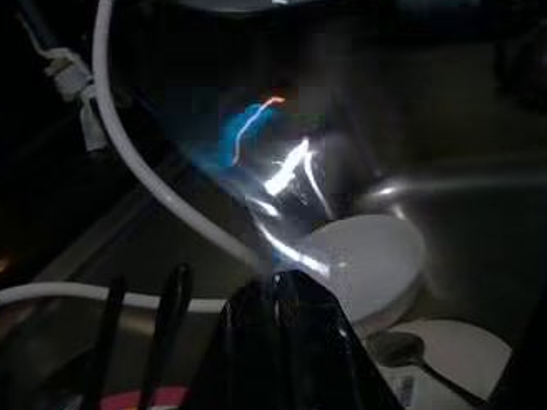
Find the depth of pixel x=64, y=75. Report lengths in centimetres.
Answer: 57.6
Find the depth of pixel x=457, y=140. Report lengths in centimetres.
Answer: 67.4
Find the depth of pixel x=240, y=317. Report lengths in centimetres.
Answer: 9.6
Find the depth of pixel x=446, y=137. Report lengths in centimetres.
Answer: 67.7
